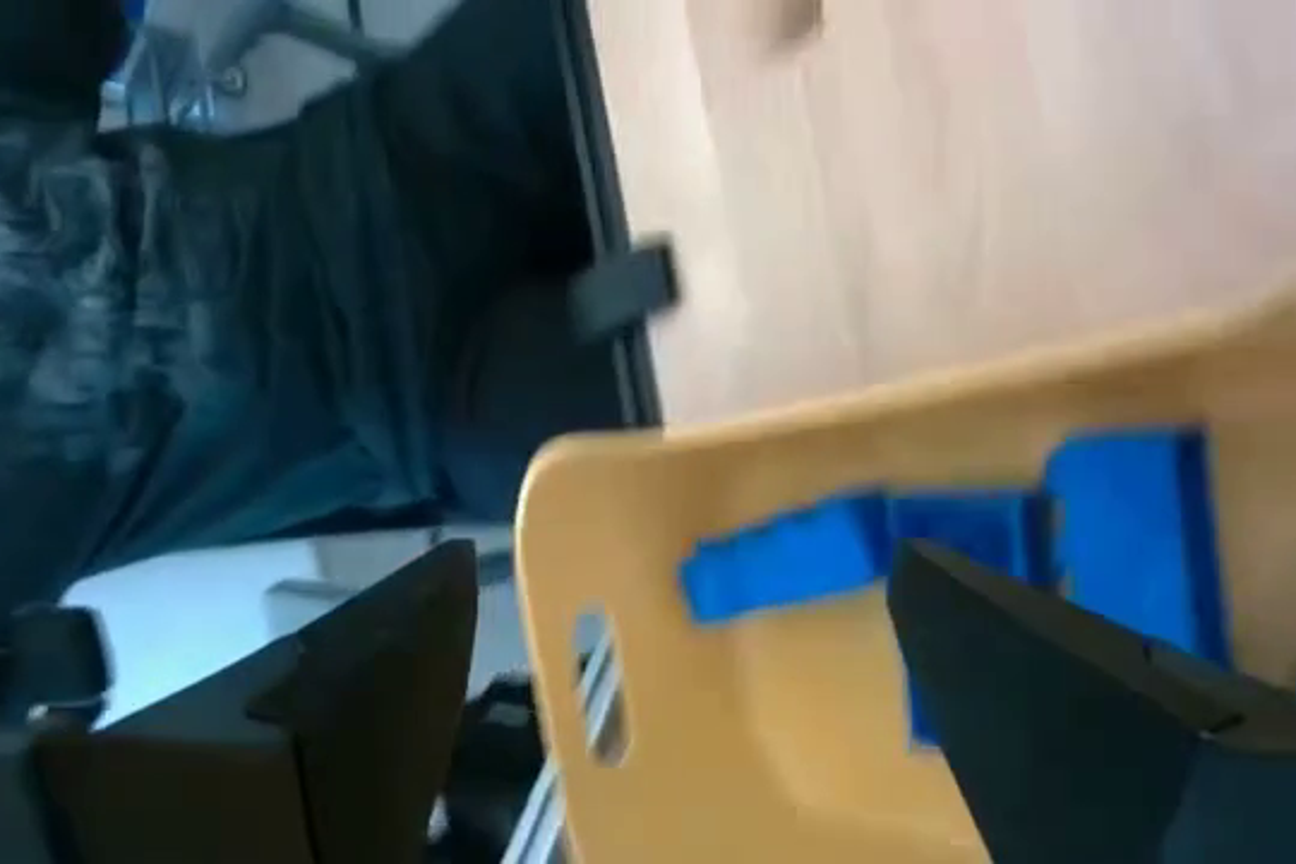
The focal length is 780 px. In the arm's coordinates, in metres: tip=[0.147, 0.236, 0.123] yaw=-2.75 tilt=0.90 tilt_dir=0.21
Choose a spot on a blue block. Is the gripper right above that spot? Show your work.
Blue block: pixel (1129, 483)
Spot straight below the gripper: (1044, 448)
Gap right in the picture ≈ 0.024 m
Gap up in the picture ≈ 0.000 m
Picture right, in the arm's axes = (cos(yaw), sin(yaw)) = (cos(-2.75), sin(-2.75)) = (-0.924, -0.382)
Picture up, in the arm's axes = (-sin(yaw), cos(yaw)) = (0.382, -0.924)
Move = gap right * picture right + gap up * picture up = 0.024 * (-0.924, -0.382) + 0.000 * (0.382, -0.924) = (-0.022, -0.009) m
Goal = tip + move = (0.147, 0.236) + (-0.022, -0.009) = (0.125, 0.227) m
Distance to move = sqrt((-0.022)^2 + (-0.009)^2) = 0.024 m
Lined up (within 0.02 m)? 0.024 >= 0.02, so no
